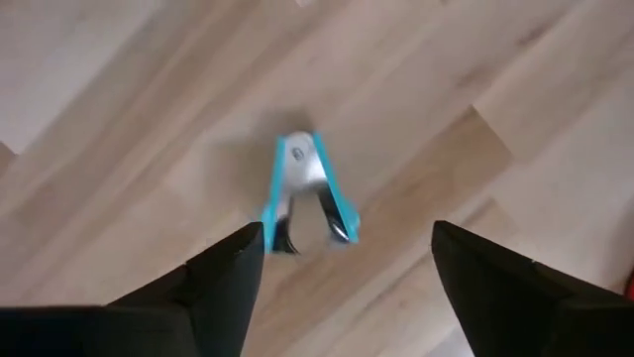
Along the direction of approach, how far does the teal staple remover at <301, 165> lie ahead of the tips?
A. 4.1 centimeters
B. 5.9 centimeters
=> A
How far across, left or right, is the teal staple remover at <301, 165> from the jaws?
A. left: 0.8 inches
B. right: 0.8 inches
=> A
